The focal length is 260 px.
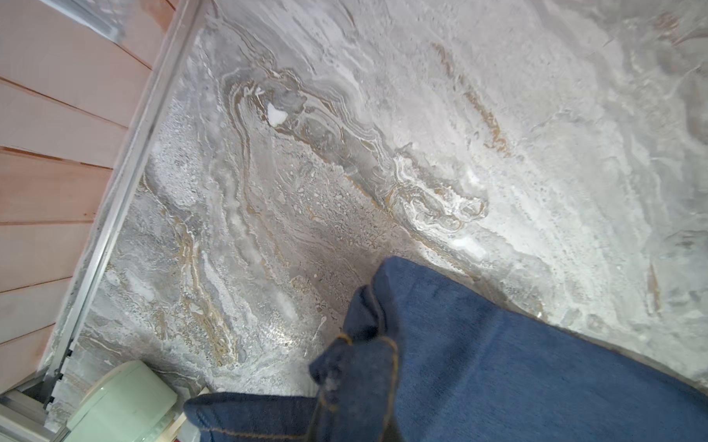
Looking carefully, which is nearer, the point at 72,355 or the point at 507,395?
the point at 507,395

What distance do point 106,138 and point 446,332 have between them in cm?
41.2

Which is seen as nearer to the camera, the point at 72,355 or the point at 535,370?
the point at 535,370

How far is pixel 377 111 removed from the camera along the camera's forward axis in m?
0.258

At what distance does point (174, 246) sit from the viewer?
26.8 cm

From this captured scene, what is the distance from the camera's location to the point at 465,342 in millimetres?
258

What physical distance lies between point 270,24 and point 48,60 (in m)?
0.185

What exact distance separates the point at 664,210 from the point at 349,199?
0.306 m

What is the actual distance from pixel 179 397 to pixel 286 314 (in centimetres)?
14.6

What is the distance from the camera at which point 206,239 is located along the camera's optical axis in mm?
267

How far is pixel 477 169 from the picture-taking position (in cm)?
25.8

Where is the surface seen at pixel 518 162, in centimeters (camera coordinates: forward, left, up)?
(25.7, -16.0, 5.2)

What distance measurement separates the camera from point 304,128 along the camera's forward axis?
260mm

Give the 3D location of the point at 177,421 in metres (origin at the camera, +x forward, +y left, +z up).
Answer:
(0.249, 0.172, -0.184)

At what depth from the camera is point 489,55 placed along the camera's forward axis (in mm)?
253

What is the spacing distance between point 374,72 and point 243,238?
20.0cm

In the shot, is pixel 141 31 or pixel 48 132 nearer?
pixel 48 132

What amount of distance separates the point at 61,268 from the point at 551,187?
0.542m

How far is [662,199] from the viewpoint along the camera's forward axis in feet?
0.840

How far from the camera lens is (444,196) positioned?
260 mm

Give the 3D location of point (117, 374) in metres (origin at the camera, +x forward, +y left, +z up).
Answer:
(0.236, 0.217, -0.132)
